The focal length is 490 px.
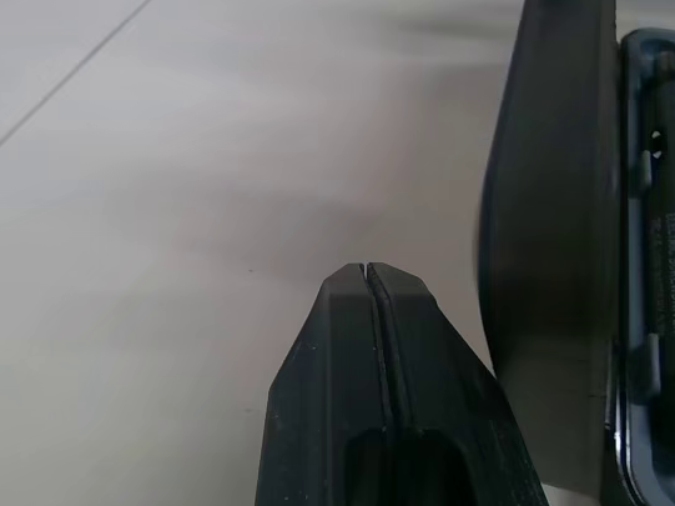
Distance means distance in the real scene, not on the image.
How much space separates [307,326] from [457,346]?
0.87 inches

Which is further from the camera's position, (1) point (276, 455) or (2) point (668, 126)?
(2) point (668, 126)

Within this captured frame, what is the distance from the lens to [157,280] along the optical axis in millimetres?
157

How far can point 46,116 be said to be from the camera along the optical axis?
0.21 m

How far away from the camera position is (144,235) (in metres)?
0.17

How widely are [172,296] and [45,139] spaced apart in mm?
108

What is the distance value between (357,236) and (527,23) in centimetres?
7.6

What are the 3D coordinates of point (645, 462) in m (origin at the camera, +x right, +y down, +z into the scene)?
(0.067, 0.046, 0.110)

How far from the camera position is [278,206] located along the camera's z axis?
17.0 cm

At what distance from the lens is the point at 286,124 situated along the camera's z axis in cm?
19.5

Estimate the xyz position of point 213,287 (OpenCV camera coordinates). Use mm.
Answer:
(-39, 11, 154)

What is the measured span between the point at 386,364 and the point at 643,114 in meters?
0.16

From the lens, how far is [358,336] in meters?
0.07

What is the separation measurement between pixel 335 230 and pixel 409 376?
0.335 ft

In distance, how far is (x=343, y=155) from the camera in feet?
0.60

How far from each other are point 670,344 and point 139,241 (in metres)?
0.16

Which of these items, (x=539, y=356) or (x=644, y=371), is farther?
(x=644, y=371)

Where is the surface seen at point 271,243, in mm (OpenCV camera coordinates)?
(-22, -3, 162)

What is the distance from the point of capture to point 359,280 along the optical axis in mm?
84

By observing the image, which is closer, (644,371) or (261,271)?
(644,371)

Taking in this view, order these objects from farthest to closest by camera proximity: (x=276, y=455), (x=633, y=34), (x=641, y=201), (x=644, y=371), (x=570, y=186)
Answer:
(x=633, y=34) → (x=641, y=201) → (x=644, y=371) → (x=570, y=186) → (x=276, y=455)

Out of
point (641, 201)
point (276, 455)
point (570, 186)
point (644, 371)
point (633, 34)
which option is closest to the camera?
point (276, 455)

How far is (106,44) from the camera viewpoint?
0.24 m
